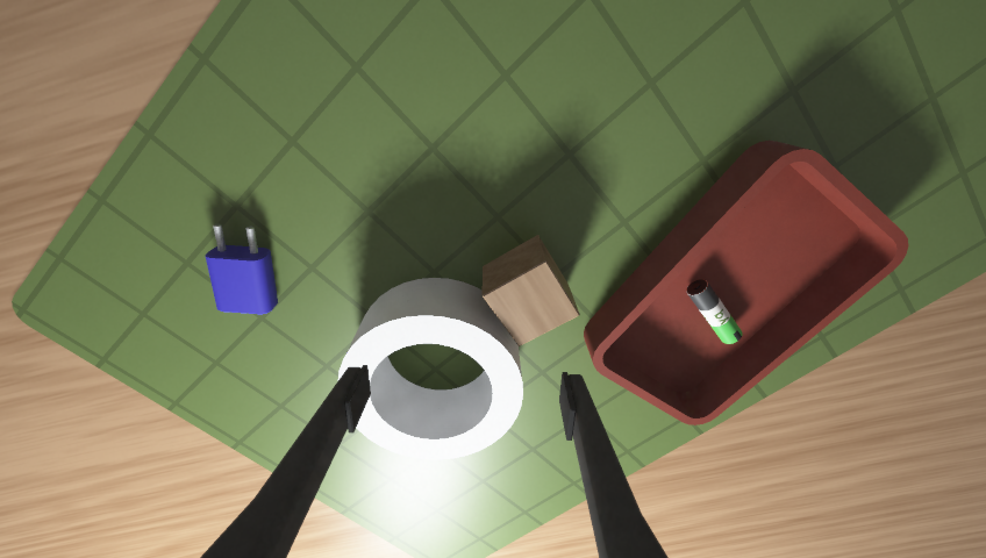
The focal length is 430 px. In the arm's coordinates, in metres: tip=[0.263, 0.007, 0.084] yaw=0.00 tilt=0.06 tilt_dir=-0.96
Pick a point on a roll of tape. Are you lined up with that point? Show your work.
Roll of tape: pixel (428, 410)
Spot straight below the gripper: (474, 247)
Error right in the image ≈ -0.031 m
Error up in the image ≈ -0.116 m
Image right, in the arm's axes = (cos(yaw), sin(yaw)) = (cos(0.00), sin(0.00)) = (1.000, 0.000)
Image up, in the arm's axes = (-sin(yaw), cos(yaw)) = (0.000, 1.000)
Move = error right * image right + error up * image up = -0.031 * (1.000, 0.000) + (-0.116) * (0.000, 1.000) = (-0.031, -0.116) m
Target = tip + move = (0.263, 0.007) + (-0.031, -0.116) = (0.232, -0.109) m
Length of the move = sqrt((-0.031)^2 + (-0.116)^2) = 0.120 m
Lined up (within 0.02 m)? 0.120 >= 0.02, so no
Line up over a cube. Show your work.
Cube: pixel (528, 291)
Spot straight below the gripper: (474, 247)
Error right in the image ≈ 0.032 m
Error up in the image ≈ -0.010 m
Image right, in the arm's axes = (cos(yaw), sin(yaw)) = (cos(0.00), sin(0.00)) = (1.000, 0.000)
Image up, in the arm's axes = (-sin(yaw), cos(yaw)) = (0.000, 1.000)
Move = error right * image right + error up * image up = 0.032 * (1.000, 0.000) + (-0.010) * (0.000, 1.000) = (0.032, -0.010) m
Target = tip + move = (0.263, 0.007) + (0.032, -0.010) = (0.295, -0.003) m
Length of the move = sqrt(0.032^2 + (-0.010)^2) = 0.034 m
Lined up before the move (within 0.02 m)? 0.034 >= 0.02, so no
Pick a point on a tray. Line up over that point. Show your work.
Tray: pixel (755, 276)
Spot straight below the gripper: (474, 247)
Error right in the image ≈ 0.185 m
Error up in the image ≈ -0.016 m
Image right, in the arm's axes = (cos(yaw), sin(yaw)) = (cos(0.00), sin(0.00)) = (1.000, 0.000)
Image up, in the arm's axes = (-sin(yaw), cos(yaw)) = (0.000, 1.000)
Move = error right * image right + error up * image up = 0.185 * (1.000, 0.000) + (-0.016) * (0.000, 1.000) = (0.185, -0.016) m
Target = tip + move = (0.263, 0.007) + (0.185, -0.016) = (0.448, -0.009) m
Length of the move = sqrt(0.185^2 + (-0.016)^2) = 0.186 m
Lined up before the move (within 0.02 m)? 0.186 >= 0.02, so no
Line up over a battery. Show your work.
Battery: pixel (714, 310)
Spot straight below the gripper: (474, 247)
Error right in the image ≈ 0.156 m
Error up in the image ≈ -0.035 m
Image right, in the arm's axes = (cos(yaw), sin(yaw)) = (cos(0.00), sin(0.00)) = (1.000, 0.000)
Image up, in the arm's axes = (-sin(yaw), cos(yaw)) = (0.000, 1.000)
Move = error right * image right + error up * image up = 0.156 * (1.000, 0.000) + (-0.035) * (0.000, 1.000) = (0.156, -0.035) m
Target = tip + move = (0.263, 0.007) + (0.156, -0.035) = (0.419, -0.028) m
Length of the move = sqrt(0.156^2 + (-0.035)^2) = 0.160 m
Lined up before the move (within 0.02 m)? 0.160 >= 0.02, so no
